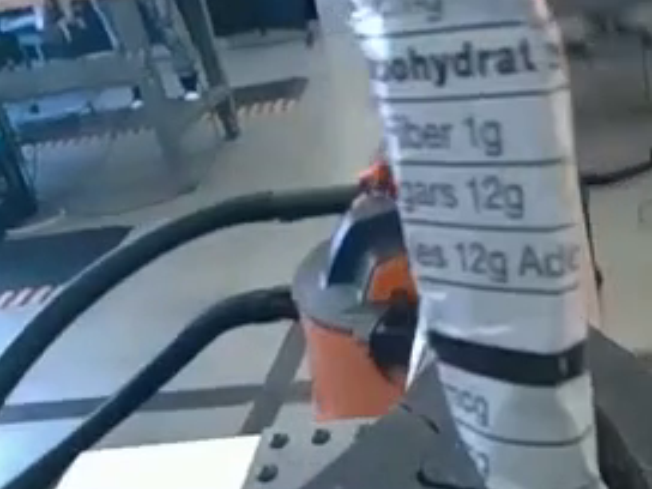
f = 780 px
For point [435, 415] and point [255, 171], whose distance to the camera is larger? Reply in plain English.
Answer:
Of point [435, 415] and point [255, 171], the more distant from the viewpoint is point [255, 171].
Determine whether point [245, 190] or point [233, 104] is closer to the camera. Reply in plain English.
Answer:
Of point [245, 190] and point [233, 104], nearest the camera position is point [245, 190].
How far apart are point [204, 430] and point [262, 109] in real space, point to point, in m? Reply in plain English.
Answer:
Point [204, 430] and point [262, 109] are 2.60 metres apart.
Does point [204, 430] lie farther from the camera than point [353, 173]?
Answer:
No
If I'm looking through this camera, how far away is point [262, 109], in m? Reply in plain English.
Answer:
Point [262, 109] appears at a camera distance of 4.24 metres.
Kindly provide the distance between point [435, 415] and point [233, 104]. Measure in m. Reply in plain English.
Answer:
The real-world distance between point [435, 415] and point [233, 104] is approximately 4.09 metres.
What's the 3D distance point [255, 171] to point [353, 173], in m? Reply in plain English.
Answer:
The straight-line distance between point [255, 171] and point [353, 173] is 0.50 metres.
